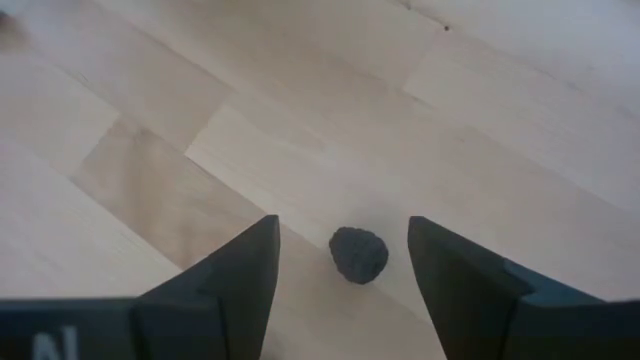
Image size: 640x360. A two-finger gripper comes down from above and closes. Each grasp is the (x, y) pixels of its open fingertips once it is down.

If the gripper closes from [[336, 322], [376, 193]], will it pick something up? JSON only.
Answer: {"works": true}

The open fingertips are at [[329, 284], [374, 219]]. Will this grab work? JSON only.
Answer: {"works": true}

